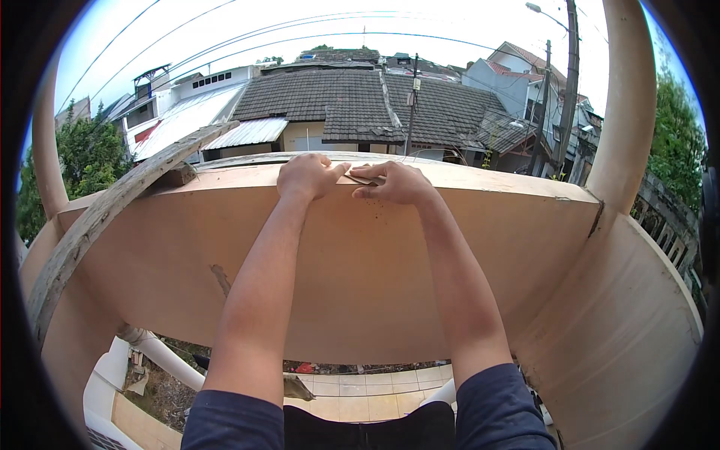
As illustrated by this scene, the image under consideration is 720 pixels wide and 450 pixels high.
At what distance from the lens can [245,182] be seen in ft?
1.374

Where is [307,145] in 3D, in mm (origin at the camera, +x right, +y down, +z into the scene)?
(-2489, -3343, 8929)

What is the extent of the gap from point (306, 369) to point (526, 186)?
13.467 ft

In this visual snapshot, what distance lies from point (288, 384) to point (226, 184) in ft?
4.679

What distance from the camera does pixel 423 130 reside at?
8777mm

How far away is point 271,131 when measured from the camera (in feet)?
28.722

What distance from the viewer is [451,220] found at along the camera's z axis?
347 mm

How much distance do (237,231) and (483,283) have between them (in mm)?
528

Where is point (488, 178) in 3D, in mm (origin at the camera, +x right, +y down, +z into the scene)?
(300, -117, 508)

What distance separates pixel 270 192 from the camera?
1.436 ft

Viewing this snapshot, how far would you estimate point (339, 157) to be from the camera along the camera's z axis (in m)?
1.342

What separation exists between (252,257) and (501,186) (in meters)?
0.527

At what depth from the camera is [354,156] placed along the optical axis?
1334 mm

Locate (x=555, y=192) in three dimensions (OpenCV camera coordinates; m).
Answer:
(0.539, -0.095, 0.489)

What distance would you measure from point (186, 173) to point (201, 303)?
1.267 feet

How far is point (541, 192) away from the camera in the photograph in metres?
0.478

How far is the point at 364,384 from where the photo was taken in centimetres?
298.8
